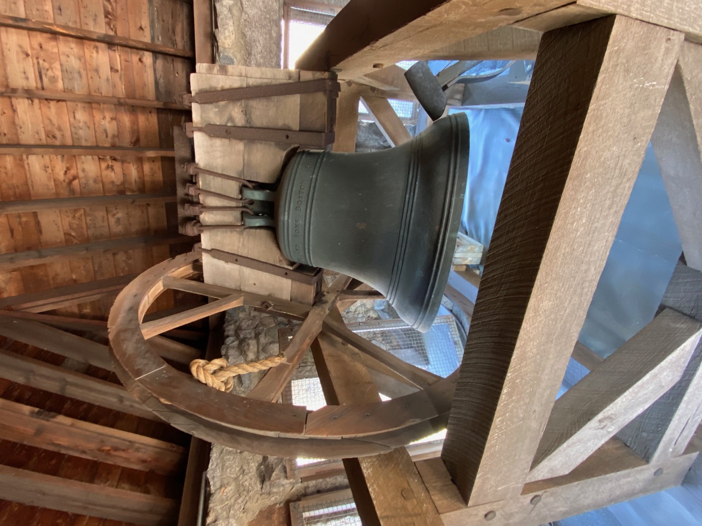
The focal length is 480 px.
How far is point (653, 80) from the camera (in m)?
1.006
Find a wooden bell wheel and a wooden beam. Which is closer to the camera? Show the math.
Wooden bell wheel: pixel (262, 398), depth ≈ 165.2 cm
Wooden beam: pixel (547, 234), depth ≈ 107.3 cm
Comparison: 107.3 < 165.2
Closer to the camera: wooden beam
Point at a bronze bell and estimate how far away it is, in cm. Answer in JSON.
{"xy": [380, 215], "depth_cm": 190.6}
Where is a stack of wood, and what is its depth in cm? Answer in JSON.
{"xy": [249, 169], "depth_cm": 219.8}
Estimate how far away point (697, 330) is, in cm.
142.3
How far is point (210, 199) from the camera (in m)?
2.257
